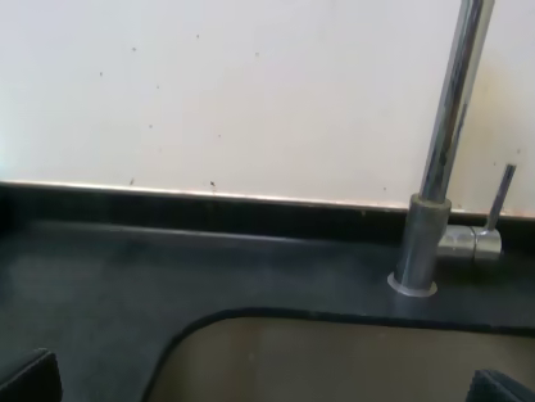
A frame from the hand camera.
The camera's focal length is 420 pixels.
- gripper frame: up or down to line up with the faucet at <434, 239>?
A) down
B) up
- A) down
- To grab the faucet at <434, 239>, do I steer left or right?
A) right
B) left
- A) right
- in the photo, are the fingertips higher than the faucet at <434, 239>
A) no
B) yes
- A) no
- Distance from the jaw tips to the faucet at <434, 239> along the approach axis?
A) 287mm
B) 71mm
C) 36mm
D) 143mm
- A) 287mm
